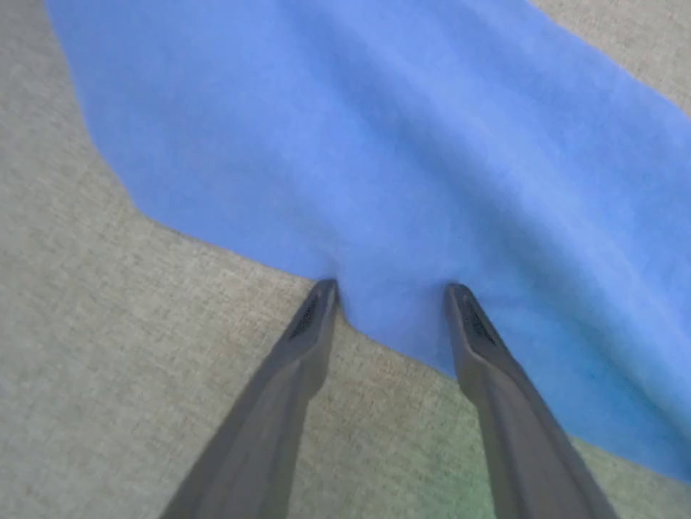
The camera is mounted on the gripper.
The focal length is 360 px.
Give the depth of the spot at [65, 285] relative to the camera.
9.6 centimeters
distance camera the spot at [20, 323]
9.6 centimeters
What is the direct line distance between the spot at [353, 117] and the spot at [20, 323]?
10.3 centimeters
